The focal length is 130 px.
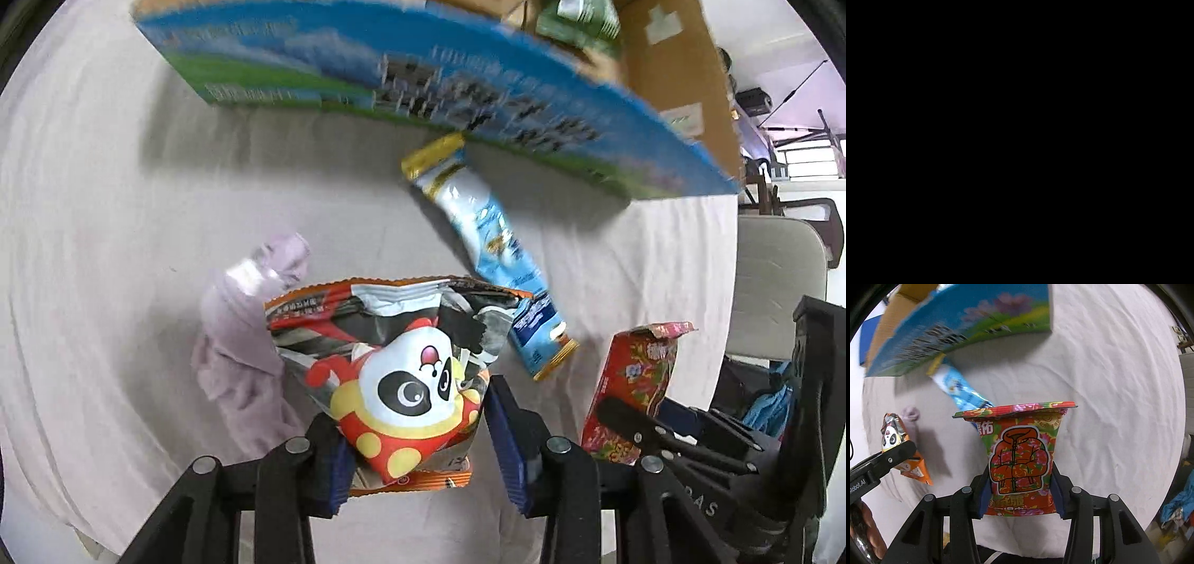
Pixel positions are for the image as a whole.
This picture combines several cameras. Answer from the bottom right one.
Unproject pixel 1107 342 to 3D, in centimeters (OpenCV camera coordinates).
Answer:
(9.6, -9.6, 9.7)

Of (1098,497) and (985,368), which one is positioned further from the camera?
(985,368)

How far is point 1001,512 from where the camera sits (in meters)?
0.092

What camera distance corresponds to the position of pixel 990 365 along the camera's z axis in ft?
0.422

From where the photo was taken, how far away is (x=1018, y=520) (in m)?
0.148

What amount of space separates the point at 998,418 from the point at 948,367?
119mm

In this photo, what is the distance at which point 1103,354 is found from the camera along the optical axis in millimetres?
102

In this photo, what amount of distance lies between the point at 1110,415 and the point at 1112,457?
0.146 feet

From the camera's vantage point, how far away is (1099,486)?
121 mm

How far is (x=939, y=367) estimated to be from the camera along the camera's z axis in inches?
5.47

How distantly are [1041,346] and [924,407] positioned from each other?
17.7 centimetres

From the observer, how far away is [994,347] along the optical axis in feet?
0.410

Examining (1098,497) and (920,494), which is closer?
(1098,497)

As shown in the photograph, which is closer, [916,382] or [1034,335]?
[1034,335]

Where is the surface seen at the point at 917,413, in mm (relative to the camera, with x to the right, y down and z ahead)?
(-162, -25, 160)

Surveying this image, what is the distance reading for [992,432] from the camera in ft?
0.288

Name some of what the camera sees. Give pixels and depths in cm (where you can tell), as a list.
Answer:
- box (953, 331)
- white cloth (1118, 391): 10.4 cm
- red floral snack bag (1019, 454): 9.0 cm

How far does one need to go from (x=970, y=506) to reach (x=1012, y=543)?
17.4 cm
